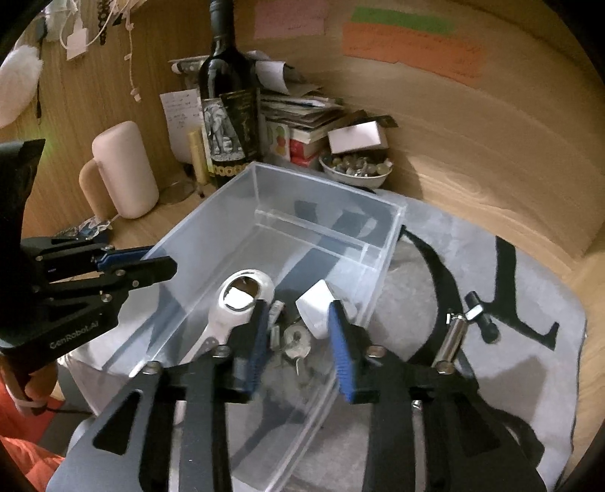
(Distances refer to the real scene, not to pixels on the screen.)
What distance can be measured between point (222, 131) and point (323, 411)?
0.288 m

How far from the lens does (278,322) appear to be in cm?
18.4

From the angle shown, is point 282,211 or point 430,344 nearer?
point 430,344

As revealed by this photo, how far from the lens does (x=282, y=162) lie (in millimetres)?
327

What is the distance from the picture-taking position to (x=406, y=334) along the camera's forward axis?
0.611 feet

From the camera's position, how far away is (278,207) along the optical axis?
261 millimetres

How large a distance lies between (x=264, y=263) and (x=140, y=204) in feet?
0.796

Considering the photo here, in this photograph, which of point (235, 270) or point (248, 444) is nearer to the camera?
point (248, 444)

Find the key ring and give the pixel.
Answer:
(297,342)

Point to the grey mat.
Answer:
(529, 265)

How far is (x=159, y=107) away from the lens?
303 millimetres

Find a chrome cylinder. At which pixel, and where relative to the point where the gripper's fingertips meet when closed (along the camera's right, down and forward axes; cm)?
[453, 336], offset (14.2, 4.1, 3.9)

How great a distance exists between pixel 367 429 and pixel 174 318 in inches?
7.66

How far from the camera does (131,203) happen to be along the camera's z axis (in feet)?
0.972

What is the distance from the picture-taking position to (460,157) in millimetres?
265

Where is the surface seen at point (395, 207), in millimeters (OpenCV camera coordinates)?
(86, -38, 188)

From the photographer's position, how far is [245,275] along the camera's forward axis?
184 millimetres

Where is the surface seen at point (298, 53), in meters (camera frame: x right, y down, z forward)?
(0.002, -0.339, 0.293)

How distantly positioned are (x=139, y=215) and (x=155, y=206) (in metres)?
0.036

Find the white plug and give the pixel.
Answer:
[315, 309]

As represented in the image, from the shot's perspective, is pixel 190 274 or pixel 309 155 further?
pixel 309 155
